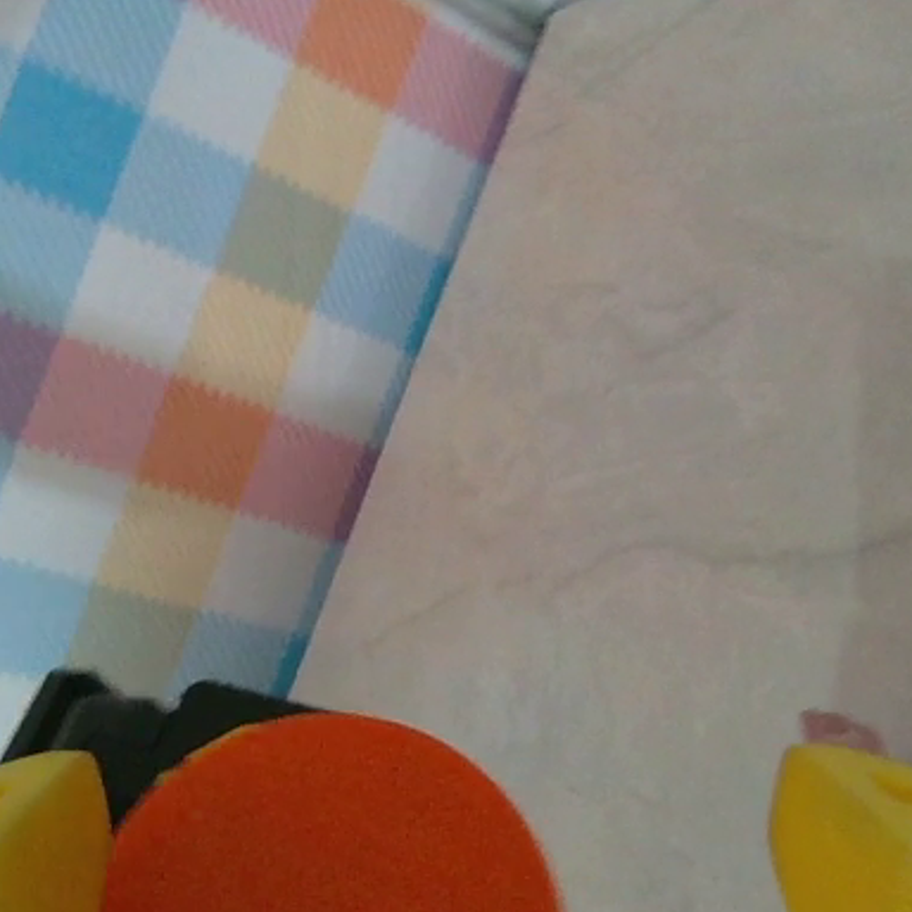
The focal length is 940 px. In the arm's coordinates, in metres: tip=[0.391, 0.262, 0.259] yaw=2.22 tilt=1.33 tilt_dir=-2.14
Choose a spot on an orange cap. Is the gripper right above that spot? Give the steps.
Orange cap: pixel (324, 875)
Where the gripper would land: (516, 818)
Gap right in the picture ≈ -0.014 m
Gap up in the picture ≈ -0.004 m
Picture right, in the arm's axes = (cos(yaw), sin(yaw)) = (cos(2.22), sin(2.22)) = (-0.605, 0.797)
Picture up, in the arm's axes = (-sin(yaw), cos(yaw)) = (-0.797, -0.605)
Move = gap right × picture right + gap up × picture up = -0.014 × (-0.605, 0.797) + (-0.004) × (-0.797, -0.605) = (0.012, -0.009) m
Target = tip + move = (0.391, 0.262) + (0.012, -0.009) = (0.403, 0.253) m
Length of the move = √(0.012² + (-0.009)²) = 0.015 m
Lined up (within 0.02 m)? 0.015 < 0.02, so yes
